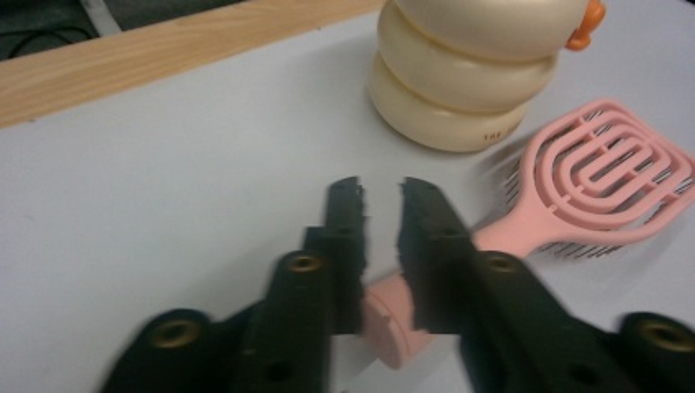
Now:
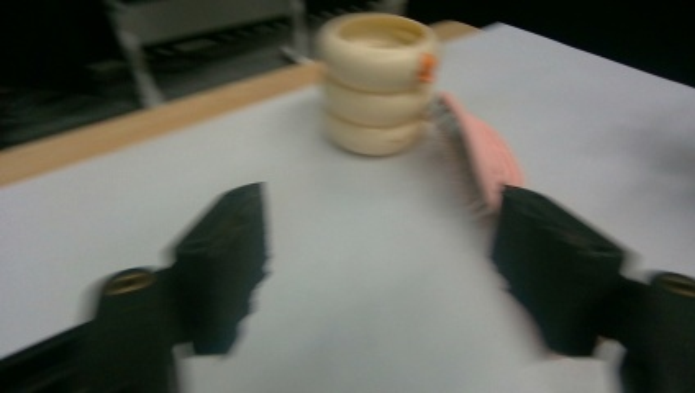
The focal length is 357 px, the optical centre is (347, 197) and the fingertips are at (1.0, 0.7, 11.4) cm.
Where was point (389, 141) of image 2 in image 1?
[483, 136]
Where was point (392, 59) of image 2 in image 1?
[541, 2]
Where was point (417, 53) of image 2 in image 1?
[586, 1]
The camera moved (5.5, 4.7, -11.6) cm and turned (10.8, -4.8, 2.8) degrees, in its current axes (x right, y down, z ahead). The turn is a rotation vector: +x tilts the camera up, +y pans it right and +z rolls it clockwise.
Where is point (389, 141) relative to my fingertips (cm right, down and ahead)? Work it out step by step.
Match in image 1: (483, 136)
Lens distortion: small
With the camera's turn undone = (483, 136) rotated by (-10.8, 4.8, -2.8) degrees = (514, 196)
Parallax in x = 514 − 389 = 125 px
Pixels from centre = 514 − 347 = 167 px
Depth = (focal length × move right − pixels from centre × move ahead) ÷ parallax = (357 × 5.5 − 167 × (-11.6)) ÷ 125 = (1963.5 − (-1937.2)) ÷ 125 = 3900.7 ÷ 125 = 31.2 cm
Right of the camera = (x − centre x) × depth ÷ focal length = (389 − 347) × 31.2 ÷ 357 = 3.7 cm
Down from the camera = (y − centre y) × depth ÷ focal length = (141 − 197) × 31.2 ÷ 357 = -4.9 cm
From the fingertips = (right, down, depth) − fingertips = (3.7, -4.9, 31.2) − (1.0, 0.7, 11.4) = (2.7, -5.6, 19.8) cm
Would the fingertips close on that exact spot? no
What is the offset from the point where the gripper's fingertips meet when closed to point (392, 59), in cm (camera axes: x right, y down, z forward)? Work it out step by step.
Match in image 1: (541, 2)
Lens distortion: small
With the camera's turn undone = (541, 2) rotated by (-10.8, 4.8, -2.8) degrees = (555, 66)
Parallax in x = 555 − 392 = 163 px
Pixels from centre = 555 − 347 = 208 px
Depth = (focal length × move right − pixels from centre × move ahead) ÷ parallax = (357 × 5.5 − 208 × (-11.6)) ÷ 163 = (1963.5 − (-2412.8)) ÷ 163 = 4376.3 ÷ 163 = 26.8 cm
Right of the camera = (x − centre x) × depth ÷ focal length = (392 − 347) × 26.8 ÷ 357 = 3.4 cm
Down from the camera = (y − centre y) × depth ÷ focal length = (59 − 197) × 26.8 ÷ 357 = -10.4 cm
From the fingertips = (right, down, depth) − fingertips = (3.4, -10.4, 26.8) − (1.0, 0.7, 11.4) = (2.4, -11.1, 15.4) cm
Would the fingertips close on that exact spot? no
